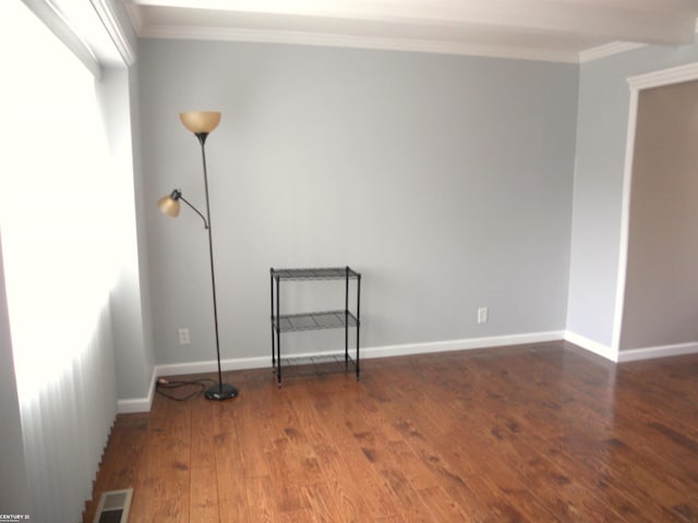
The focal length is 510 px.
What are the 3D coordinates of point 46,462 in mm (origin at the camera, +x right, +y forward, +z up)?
(-996, 1694, -662)

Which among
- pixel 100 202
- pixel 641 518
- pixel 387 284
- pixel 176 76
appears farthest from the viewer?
pixel 387 284

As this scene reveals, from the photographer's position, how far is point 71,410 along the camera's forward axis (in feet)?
6.60

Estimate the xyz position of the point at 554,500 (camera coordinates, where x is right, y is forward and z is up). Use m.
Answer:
(0.90, 2.25, -1.04)

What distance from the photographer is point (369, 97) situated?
145 inches

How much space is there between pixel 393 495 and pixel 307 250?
74.5 inches

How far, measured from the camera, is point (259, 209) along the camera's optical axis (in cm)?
360

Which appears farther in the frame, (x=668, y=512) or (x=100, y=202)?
(x=100, y=202)

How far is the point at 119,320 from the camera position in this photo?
2973 millimetres

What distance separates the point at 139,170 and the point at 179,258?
0.66 metres

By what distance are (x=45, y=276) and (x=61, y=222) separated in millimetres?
325

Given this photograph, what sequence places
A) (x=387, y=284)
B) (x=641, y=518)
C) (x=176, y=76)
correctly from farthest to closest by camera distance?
(x=387, y=284) > (x=176, y=76) > (x=641, y=518)

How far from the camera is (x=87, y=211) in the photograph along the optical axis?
8.32 feet

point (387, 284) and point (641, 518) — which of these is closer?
point (641, 518)

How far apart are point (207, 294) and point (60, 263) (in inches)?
65.2

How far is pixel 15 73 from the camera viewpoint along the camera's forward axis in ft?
5.13

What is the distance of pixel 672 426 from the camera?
2.92 m

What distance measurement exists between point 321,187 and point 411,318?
1.25 metres

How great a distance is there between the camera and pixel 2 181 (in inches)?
55.5

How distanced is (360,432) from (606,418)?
1.45m

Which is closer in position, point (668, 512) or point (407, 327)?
point (668, 512)

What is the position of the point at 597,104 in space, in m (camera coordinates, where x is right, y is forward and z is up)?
(1.93, 4.00, 1.23)

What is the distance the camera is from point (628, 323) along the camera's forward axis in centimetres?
391
